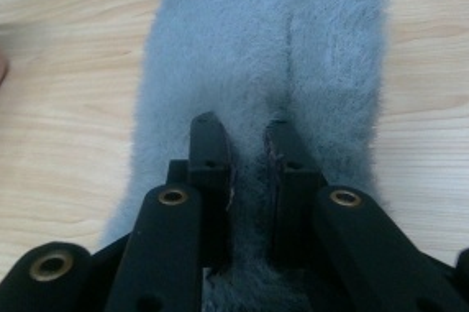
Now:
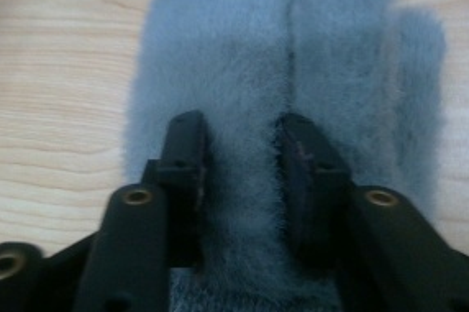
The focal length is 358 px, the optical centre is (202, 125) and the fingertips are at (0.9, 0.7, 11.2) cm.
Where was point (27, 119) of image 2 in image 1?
[26, 195]
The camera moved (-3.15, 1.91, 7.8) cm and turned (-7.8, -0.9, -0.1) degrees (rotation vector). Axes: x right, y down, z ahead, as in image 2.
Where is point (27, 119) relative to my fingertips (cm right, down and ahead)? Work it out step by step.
In image 1: (26, 195)
Lens distortion: small
With the camera's turn undone = (26, 195) rotated by (7.8, 0.9, 0.1) degrees = (36, 145)
Disparity in y = 145 - 119 = 26 px
Pixels from centre = 145 - 125 = 20 px
Depth = (focal length × move down - pixels from centre × move ahead) / disparity = (358 × 1.91 - 20 × 7.8) / 26 = (683.78 - 156) / 26 = 527.78 / 26 = 20.3 cm
Right of the camera = (x - centre x) × depth / focal length = (27 - 202) × 20.3 / 358 = -9.9 cm
Down from the camera = (y - centre y) × depth / focal length = (119 - 125) × 20.3 / 358 = -0.3 cm
From the fingertips = (right, down, depth) - fingertips = (-9.9, -0.3, 20.3) - (0.9, 0.7, 11.2) = (-10.8, -1.0, 9.1) cm
Between the fingers? no
